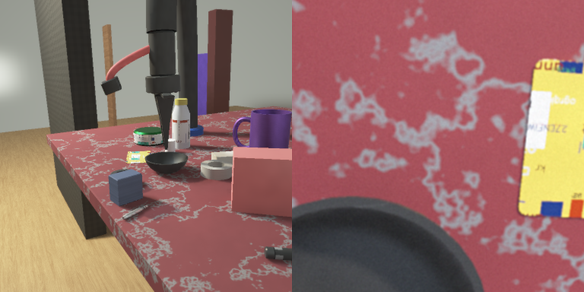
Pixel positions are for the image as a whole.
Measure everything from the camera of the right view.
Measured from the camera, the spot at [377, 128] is 15 cm away.
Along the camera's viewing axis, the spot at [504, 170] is 16 cm out.
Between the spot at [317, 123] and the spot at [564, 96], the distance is 8 cm.
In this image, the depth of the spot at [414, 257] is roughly 16 cm.
